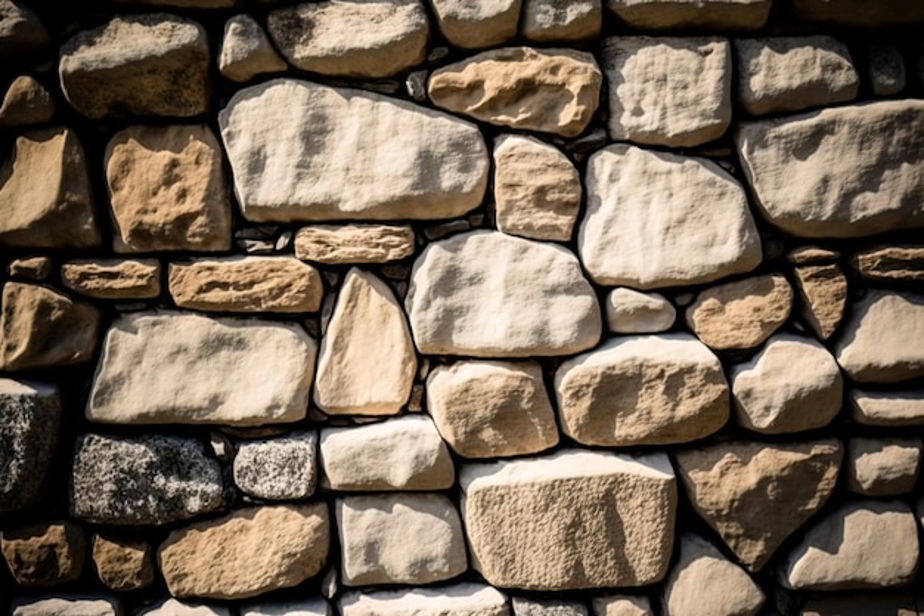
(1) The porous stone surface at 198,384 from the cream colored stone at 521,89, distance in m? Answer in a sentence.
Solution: The porous stone surface at 198,384 and the cream colored stone at 521,89 are 0.679 meters apart.
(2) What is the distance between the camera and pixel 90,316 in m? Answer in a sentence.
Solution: Measured from the camera, pixel 90,316 is 0.918 meters away.
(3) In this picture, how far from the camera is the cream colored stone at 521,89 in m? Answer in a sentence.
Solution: The distance from the camera to the cream colored stone at 521,89 comes out to 0.888 meters.
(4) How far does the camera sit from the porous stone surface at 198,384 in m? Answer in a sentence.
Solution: The camera is separated from the porous stone surface at 198,384 by 0.911 meters.
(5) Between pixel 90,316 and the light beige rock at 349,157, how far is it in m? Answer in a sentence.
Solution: Measured in 3D, the distance from the light beige rock at 349,157 to pixel 90,316 is 0.481 meters.
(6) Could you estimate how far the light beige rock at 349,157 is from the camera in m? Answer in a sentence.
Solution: The picture puts the light beige rock at 349,157 at a depth of 0.892 meters.
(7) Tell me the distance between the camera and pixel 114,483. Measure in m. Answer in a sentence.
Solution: The estimated depth of pixel 114,483 from the camera is 0.911 meters.
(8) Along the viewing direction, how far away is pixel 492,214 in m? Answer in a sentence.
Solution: The picture puts pixel 492,214 at a depth of 0.920 meters.
